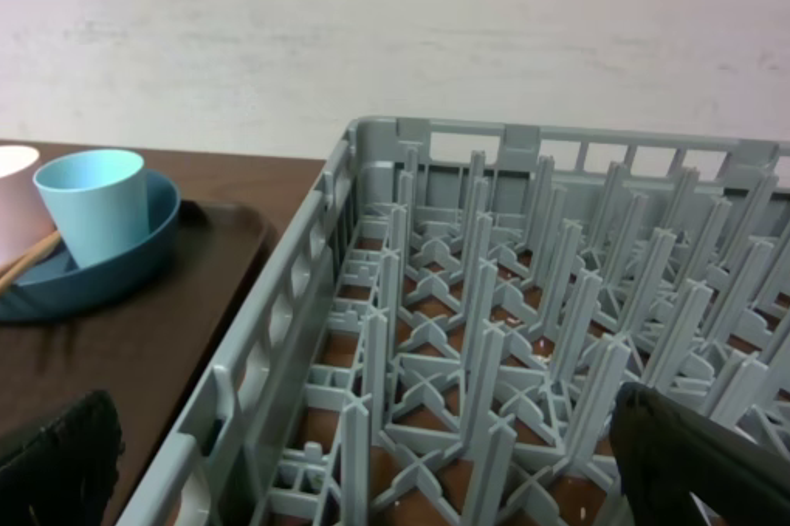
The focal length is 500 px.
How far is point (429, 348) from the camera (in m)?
0.332
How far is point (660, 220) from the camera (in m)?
0.416
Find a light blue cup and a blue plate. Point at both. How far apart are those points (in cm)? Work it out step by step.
Light blue cup: pixel (104, 211), depth ≈ 36.2 cm
Blue plate: pixel (59, 288), depth ≈ 33.3 cm
Difference across the image ≈ 5.6 cm
Depth difference = 36.2 − 33.3 = 2.9 cm
Straight-line distance = √(difference across the image² + depth difference²) = √(5.6² + 2.9²) = 6.3 cm
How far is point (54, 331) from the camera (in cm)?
35.2
